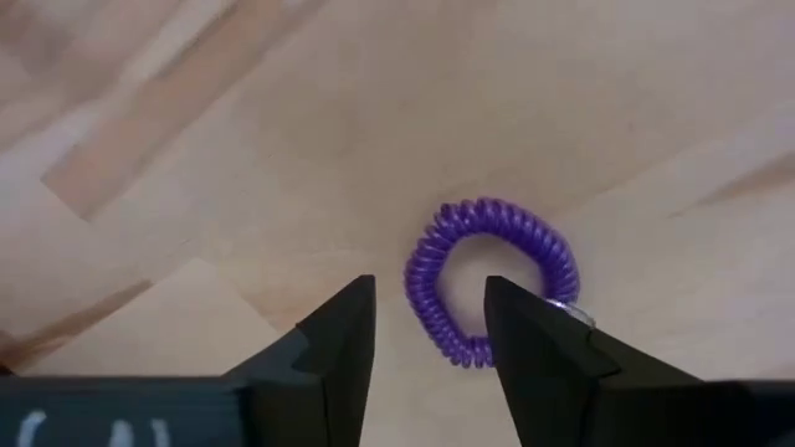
the lone purple keychain seen at (426, 266) along-axis offset from the jaw tips = 1.3 cm
end effector line-up move for the lone purple keychain seen at (426, 266) = 0.2 cm left, 0.3 cm up
